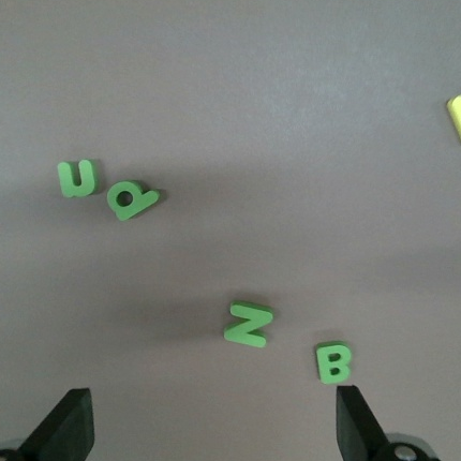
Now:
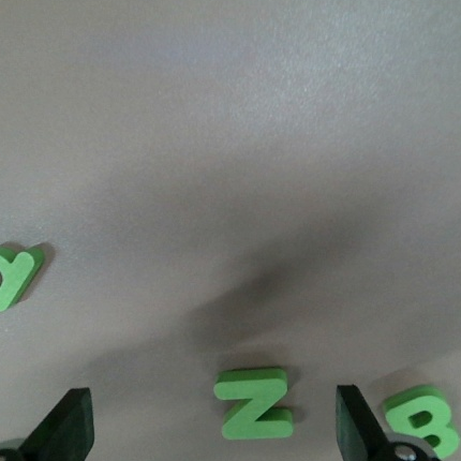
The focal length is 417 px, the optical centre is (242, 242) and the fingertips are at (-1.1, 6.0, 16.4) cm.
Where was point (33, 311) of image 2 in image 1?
[141, 225]
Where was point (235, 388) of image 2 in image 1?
[243, 311]
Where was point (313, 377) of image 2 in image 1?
[286, 319]
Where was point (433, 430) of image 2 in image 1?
[338, 365]
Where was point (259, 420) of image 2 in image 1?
[249, 333]
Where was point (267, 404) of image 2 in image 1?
[257, 325]
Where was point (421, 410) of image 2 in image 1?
[336, 352]
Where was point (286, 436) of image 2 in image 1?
[261, 347]
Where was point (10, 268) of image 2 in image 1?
[140, 197]
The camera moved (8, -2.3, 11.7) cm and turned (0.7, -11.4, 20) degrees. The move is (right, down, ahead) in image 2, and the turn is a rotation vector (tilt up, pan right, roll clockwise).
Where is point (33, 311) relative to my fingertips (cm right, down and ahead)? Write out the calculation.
Match in image 1: (141, 225)
Lens distortion: small
With the camera's turn undone = (141, 225) rotated by (-0.7, 11.4, -20) degrees = (225, 251)
Disparity in x = 225 - 33 = 192 px
Pixels from centre = 225 - 242 = -17 px
Depth = (focal length * move right - pixels from centre * move ahead) / disparity = (417 * 8 - (-17) * 11.7) / 192 = (3336 - (-198.9)) / 192 = 3534.9 / 192 = 18.4 cm
Right of the camera = (x - centre x) * depth / focal length = (33 - 242) * 18.4 / 417 = -9.2 cm
Down from the camera = (y - centre y) * depth / focal length = (311 - 242) * 18.4 / 417 = 3.0 cm
From the fingertips = (right, down, depth) - fingertips = (-9.2, 3.0, 18.4) - (-1.1, 6.0, 16.4) = (-8.1, -3.0, 2.0) cm
Between the fingers? no
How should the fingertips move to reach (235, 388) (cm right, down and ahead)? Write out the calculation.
Match in image 1: (243, 311)
Lens distortion: small
With the camera's turn undone = (243, 311) rotated by (-0.7, 11.4, -20) degrees = (351, 299)
Disparity in x = 351 - 235 = 116 px
Pixels from centre = 351 - 242 = 109 px
Depth = (focal length * move right - pixels from centre * move ahead) / disparity = (417 * 8 - 109 * 11.7) / 116 = (3336 - 1275.3) / 116 = 2060.7 / 116 = 17.8 cm
Right of the camera = (x - centre x) * depth / focal length = (235 - 242) * 17.8 / 417 = -0.3 cm
Down from the camera = (y - centre y) * depth / focal length = (388 - 242) * 17.8 / 417 = 6.2 cm
From the fingertips = (right, down, depth) - fingertips = (-0.3, 6.2, 17.8) - (-1.1, 6.0, 16.4) = (0.8, 0.2, 1.4) cm
Between the fingers? maybe
